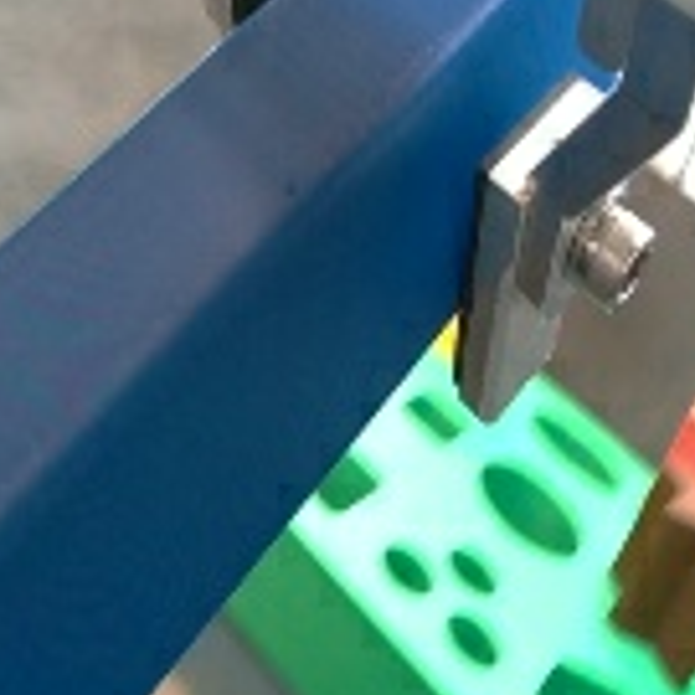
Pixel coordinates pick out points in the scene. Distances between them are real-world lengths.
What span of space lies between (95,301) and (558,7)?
8.4cm

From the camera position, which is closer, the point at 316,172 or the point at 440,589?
the point at 316,172

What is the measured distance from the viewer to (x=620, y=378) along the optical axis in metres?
0.537

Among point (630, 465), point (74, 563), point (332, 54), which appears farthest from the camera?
point (630, 465)

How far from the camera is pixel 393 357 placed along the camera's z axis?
0.440 ft

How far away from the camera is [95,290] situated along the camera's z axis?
106 mm

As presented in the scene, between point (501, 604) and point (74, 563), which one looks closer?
point (74, 563)

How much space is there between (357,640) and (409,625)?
19 mm

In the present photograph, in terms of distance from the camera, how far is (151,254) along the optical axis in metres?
0.108

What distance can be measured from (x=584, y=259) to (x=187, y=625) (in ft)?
0.245

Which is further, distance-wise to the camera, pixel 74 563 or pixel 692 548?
pixel 692 548

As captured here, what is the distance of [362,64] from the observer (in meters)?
0.121

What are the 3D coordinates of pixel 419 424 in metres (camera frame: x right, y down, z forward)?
(0.037, 0.030, 0.414)

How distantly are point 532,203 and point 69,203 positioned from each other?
0.069 m

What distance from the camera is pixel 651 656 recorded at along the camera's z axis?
0.329 meters

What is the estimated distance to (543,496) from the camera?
0.395 metres

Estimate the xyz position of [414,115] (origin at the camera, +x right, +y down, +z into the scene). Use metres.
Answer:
(0.010, -0.025, 0.119)

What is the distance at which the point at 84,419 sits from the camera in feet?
0.316

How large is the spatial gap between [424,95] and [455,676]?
0.194 metres

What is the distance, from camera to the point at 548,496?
0.394 m

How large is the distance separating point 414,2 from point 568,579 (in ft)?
0.857

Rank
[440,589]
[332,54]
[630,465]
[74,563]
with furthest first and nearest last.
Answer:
1. [630,465]
2. [440,589]
3. [332,54]
4. [74,563]

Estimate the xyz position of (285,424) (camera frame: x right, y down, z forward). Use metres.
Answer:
(-0.009, 0.009, 0.120)
